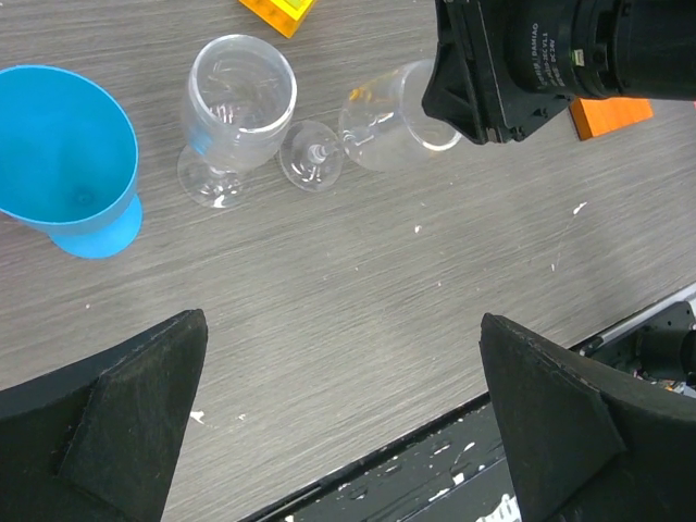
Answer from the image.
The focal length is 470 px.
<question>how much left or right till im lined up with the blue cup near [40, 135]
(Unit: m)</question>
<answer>Should be 0.188 meters left.</answer>
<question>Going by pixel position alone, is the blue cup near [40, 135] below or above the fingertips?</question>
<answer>In the picture, the blue cup near [40, 135] is above the fingertips.</answer>
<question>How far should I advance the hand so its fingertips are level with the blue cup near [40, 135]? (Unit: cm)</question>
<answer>Close to 16.5 centimeters.</answer>
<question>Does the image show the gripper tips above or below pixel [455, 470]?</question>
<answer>In the image, the gripper tips are above pixel [455, 470].</answer>
